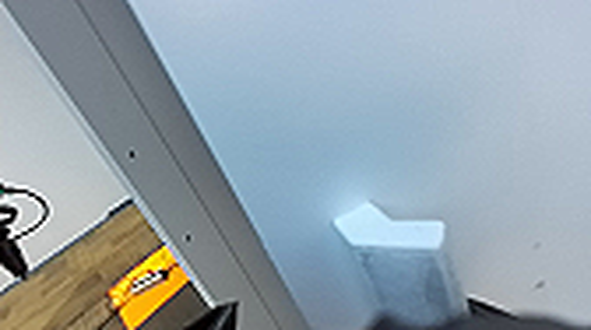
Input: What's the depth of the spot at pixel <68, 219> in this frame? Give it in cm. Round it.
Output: It's roughly 197 cm from the lens.
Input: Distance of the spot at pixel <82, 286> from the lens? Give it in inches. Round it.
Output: About 89 in.
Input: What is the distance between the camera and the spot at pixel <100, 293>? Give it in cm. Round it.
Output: That's 210 cm.
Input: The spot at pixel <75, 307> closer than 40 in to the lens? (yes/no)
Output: No.
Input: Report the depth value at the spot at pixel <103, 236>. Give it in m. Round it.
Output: About 2.87 m.
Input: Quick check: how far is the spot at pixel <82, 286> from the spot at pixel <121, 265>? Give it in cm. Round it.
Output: roughly 31 cm
